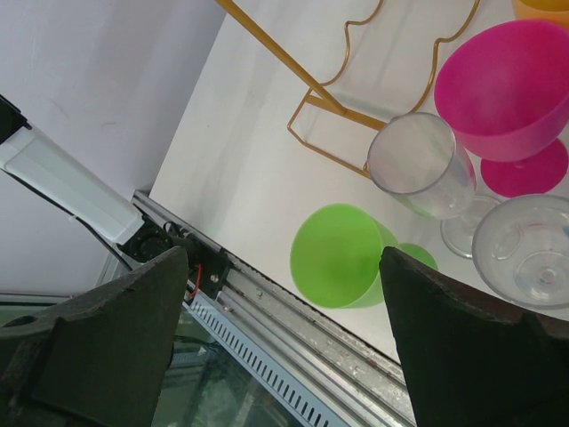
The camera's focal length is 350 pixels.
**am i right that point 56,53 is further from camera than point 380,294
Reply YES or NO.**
YES.

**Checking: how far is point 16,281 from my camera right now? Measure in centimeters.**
72.3 cm.

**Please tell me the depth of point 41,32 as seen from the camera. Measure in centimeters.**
62.1 cm.

